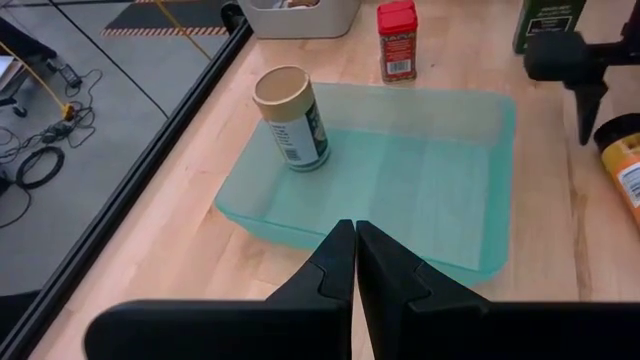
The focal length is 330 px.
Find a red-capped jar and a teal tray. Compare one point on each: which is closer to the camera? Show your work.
Red-capped jar: at (403, 60), depth ≈ 42.2 cm
Teal tray: at (414, 175), depth ≈ 35.8 cm
Compare the depths: 35.8 < 42.2
Answer: teal tray
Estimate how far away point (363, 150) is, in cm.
39.3
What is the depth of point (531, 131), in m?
0.359
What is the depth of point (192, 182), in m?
0.421
